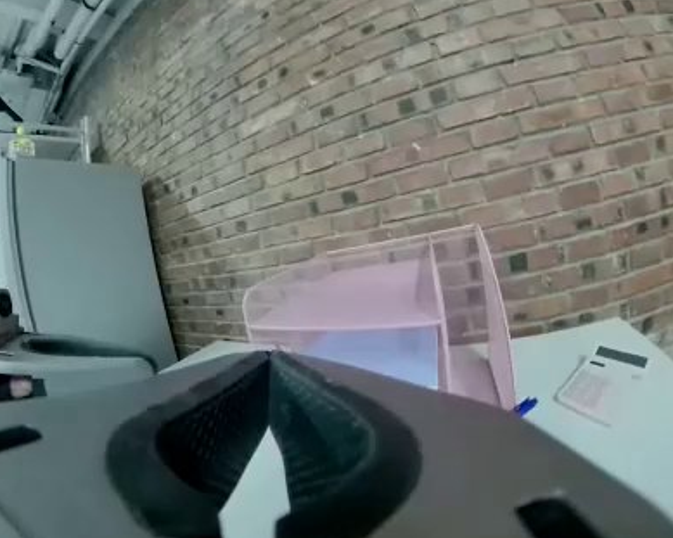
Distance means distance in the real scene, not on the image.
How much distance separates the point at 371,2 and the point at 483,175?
53.2cm

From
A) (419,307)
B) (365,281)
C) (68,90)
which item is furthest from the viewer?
(68,90)

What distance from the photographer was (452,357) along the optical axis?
0.592 metres

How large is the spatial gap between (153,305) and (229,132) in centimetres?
70.8

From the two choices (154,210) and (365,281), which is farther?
(154,210)

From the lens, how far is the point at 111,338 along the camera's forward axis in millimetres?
669

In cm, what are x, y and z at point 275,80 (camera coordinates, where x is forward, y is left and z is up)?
(62.4, 15.4, 54.8)

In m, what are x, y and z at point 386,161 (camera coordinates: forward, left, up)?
(0.604, -0.128, 0.252)

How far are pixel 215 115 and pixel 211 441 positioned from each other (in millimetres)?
926

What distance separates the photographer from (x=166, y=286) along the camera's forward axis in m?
0.961

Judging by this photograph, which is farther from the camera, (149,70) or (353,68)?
(149,70)

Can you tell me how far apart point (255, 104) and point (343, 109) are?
285mm

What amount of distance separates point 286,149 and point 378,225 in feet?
1.077

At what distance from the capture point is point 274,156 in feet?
2.251

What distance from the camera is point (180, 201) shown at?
2.744 ft

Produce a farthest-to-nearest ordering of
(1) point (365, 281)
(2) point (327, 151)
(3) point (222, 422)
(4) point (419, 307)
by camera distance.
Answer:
1. (2) point (327, 151)
2. (1) point (365, 281)
3. (4) point (419, 307)
4. (3) point (222, 422)

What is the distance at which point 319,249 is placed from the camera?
71.1cm

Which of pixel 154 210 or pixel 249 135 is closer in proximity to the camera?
pixel 249 135

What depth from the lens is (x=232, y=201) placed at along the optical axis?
76.3 cm

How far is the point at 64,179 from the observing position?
20.18 inches

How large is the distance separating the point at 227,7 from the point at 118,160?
0.902 meters

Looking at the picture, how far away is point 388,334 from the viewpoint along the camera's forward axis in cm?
38.5

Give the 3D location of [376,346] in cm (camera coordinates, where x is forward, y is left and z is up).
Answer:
(36.3, -5.5, -10.5)
